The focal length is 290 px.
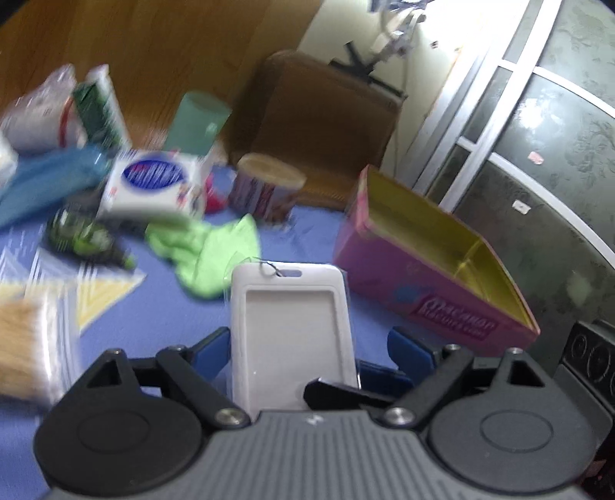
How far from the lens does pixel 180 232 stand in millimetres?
224

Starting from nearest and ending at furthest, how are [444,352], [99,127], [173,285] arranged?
[444,352] → [173,285] → [99,127]

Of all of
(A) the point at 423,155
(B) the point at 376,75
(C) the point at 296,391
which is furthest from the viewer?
(A) the point at 423,155

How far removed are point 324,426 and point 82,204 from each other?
0.280 metres

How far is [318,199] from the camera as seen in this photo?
1.461ft

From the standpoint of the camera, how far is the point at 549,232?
43.8 centimetres

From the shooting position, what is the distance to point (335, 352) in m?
0.139

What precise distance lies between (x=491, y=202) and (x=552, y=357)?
36.9 centimetres

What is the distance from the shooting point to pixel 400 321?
290 millimetres

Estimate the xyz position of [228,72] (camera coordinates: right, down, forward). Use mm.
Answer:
(-148, -327, 393)

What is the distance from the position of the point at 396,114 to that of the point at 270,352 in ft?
2.067

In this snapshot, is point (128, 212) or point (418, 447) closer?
point (418, 447)

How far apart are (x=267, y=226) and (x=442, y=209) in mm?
379

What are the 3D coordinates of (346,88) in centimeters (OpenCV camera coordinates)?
(6.2, -34.4, 48.3)

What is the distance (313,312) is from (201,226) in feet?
0.487

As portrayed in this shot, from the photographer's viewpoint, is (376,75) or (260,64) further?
(376,75)

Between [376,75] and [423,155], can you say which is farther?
[423,155]

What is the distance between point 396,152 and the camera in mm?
701

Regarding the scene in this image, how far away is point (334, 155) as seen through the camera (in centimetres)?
56.7

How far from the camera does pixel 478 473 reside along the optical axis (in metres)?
0.036

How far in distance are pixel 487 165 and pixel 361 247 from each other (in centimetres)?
49.5

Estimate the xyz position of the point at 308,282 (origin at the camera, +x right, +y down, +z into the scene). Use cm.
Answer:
(-0.3, 1.0, 15.0)

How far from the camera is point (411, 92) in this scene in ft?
1.921
